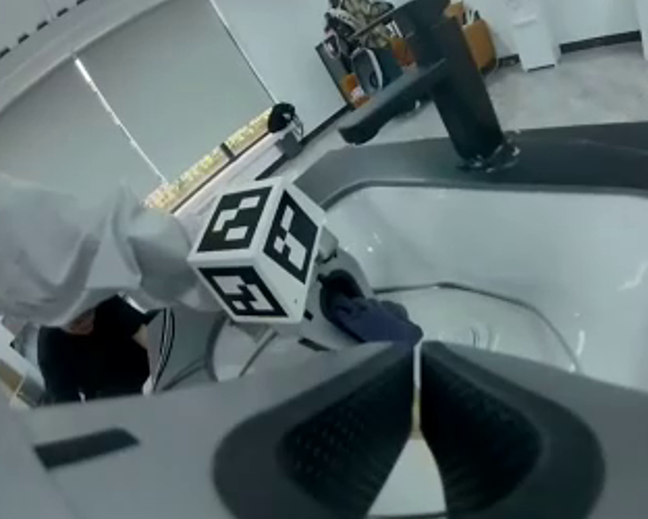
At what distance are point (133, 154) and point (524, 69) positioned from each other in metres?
4.16

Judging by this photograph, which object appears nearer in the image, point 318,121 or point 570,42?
point 570,42

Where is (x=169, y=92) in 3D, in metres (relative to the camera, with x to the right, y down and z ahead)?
(-1.902, -1.813, 3.330)

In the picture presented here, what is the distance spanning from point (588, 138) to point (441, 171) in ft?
0.52

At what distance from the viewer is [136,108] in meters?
3.24

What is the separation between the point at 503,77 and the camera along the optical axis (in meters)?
2.07

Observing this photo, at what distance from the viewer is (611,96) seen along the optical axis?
112.9cm

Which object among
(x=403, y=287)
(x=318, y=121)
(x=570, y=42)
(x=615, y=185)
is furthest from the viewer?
(x=318, y=121)

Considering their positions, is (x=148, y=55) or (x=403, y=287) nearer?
(x=403, y=287)

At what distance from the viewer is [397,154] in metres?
0.42

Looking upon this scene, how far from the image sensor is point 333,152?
1.951ft

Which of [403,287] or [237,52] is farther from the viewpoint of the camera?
[237,52]

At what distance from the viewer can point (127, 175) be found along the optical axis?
11.247ft

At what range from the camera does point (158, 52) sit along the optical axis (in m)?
3.13

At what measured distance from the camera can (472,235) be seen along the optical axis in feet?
1.03

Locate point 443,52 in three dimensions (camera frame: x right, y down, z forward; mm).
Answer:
(92, -171, 209)

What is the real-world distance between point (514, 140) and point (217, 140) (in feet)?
13.23

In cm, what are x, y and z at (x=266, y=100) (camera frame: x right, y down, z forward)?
(-83.4, -202.0, 385.5)

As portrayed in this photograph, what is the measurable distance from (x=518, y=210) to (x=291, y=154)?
401.3 cm

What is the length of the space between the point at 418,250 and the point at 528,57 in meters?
2.58

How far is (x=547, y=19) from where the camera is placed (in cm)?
153.6

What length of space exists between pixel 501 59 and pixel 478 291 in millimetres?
3038

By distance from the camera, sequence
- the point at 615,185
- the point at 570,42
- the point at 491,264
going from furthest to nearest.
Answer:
the point at 570,42 → the point at 491,264 → the point at 615,185
